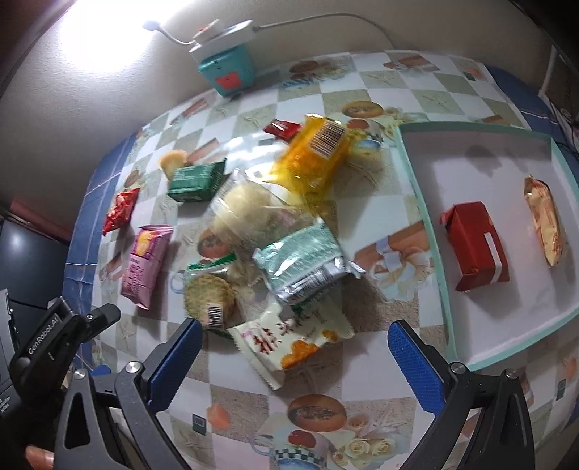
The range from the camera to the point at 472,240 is 13.2 centimeters.
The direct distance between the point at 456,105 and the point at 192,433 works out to 54.3 centimeters.
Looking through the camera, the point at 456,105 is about 19.3 centimeters away.
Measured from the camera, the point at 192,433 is 17.6 centimeters away.
